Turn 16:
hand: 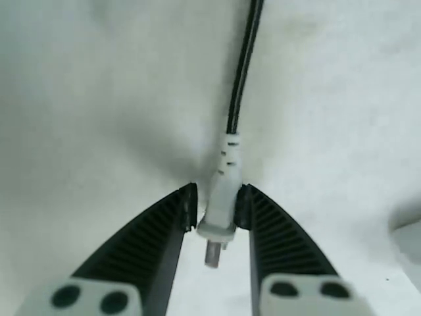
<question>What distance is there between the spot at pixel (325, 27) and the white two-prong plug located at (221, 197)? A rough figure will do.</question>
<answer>7 centimetres</answer>
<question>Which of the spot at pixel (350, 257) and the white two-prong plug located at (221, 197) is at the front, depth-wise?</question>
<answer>The white two-prong plug located at (221, 197)</answer>
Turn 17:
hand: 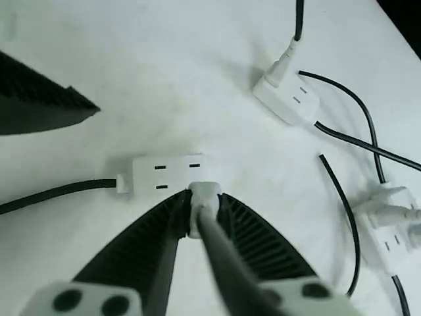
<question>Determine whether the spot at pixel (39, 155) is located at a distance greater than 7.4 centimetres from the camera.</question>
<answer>Yep</answer>
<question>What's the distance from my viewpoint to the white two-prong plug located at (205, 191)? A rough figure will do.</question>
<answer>13 centimetres</answer>
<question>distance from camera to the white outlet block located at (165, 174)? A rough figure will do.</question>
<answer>18 centimetres</answer>
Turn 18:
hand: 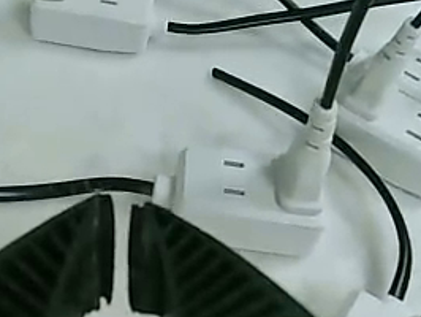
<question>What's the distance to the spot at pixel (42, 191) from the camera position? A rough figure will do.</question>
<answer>23 centimetres</answer>
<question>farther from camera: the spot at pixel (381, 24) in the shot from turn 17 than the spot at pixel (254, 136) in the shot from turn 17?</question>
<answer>Yep</answer>
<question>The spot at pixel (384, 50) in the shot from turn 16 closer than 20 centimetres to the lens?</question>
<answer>Yep</answer>
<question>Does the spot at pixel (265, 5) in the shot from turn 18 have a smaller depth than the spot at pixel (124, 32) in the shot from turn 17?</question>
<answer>Nope</answer>
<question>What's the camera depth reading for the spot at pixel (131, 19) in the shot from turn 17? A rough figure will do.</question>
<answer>22 centimetres</answer>
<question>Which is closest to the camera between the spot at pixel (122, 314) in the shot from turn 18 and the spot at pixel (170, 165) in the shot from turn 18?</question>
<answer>The spot at pixel (122, 314) in the shot from turn 18</answer>
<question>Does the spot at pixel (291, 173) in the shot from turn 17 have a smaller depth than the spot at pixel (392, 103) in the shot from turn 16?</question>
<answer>Nope</answer>
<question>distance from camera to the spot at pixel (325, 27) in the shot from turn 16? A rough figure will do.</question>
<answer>10 centimetres</answer>
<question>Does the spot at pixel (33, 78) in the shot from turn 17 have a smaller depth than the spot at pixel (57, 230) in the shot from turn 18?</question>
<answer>Yep</answer>
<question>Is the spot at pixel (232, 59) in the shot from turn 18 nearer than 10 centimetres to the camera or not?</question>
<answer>Nope</answer>
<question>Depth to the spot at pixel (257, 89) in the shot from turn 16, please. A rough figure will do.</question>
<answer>11 centimetres</answer>
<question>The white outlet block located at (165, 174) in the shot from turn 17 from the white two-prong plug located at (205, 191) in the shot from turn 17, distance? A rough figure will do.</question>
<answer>6 centimetres</answer>
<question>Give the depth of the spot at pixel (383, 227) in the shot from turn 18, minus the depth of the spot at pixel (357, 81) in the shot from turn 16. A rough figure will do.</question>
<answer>15 centimetres</answer>
